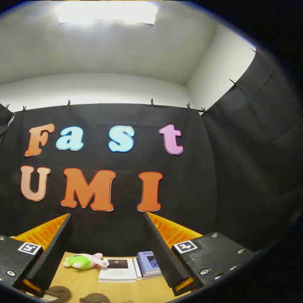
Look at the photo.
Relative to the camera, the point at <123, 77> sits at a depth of 2.2 m.
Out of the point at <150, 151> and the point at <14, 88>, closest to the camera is the point at <150, 151>.
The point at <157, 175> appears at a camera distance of 1.0 m.
